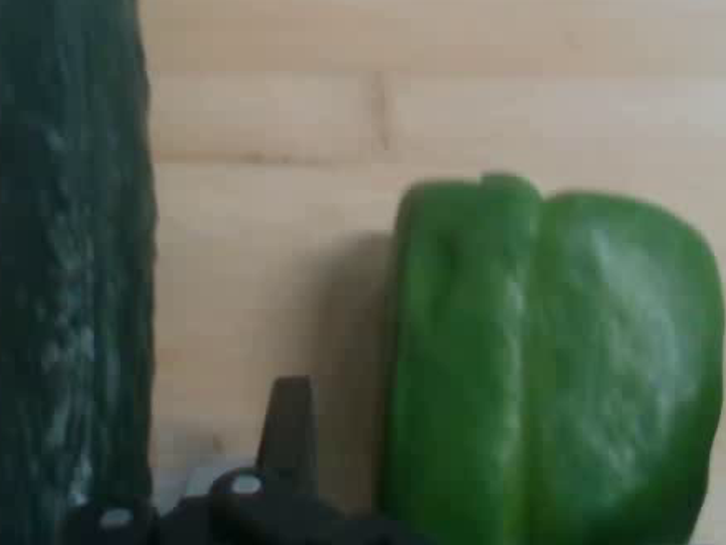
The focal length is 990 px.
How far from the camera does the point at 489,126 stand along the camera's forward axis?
260 mm

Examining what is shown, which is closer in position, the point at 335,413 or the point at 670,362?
the point at 670,362

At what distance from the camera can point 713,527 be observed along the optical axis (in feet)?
0.792

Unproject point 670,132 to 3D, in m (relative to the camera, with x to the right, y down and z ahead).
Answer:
(0.081, -0.037, 0.264)

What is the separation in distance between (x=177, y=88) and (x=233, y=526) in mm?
152

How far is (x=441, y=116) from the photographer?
0.849 feet

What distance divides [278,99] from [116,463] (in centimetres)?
10.4

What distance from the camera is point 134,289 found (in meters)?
0.209

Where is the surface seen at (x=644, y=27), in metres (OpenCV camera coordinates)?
(0.076, -0.067, 0.271)

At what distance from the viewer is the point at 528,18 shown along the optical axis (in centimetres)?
26.8

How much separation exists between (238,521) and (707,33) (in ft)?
0.677

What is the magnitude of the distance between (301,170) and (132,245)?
5.6 cm

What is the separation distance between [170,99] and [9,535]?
0.113 meters

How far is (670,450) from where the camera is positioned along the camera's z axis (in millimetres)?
175

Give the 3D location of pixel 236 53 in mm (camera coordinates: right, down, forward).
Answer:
(-33, -57, 256)

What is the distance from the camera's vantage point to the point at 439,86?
26.1cm

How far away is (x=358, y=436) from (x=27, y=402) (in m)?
0.078

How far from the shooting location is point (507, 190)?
18.9 cm

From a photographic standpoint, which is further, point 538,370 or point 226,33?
point 226,33

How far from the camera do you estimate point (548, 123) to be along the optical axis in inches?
10.30
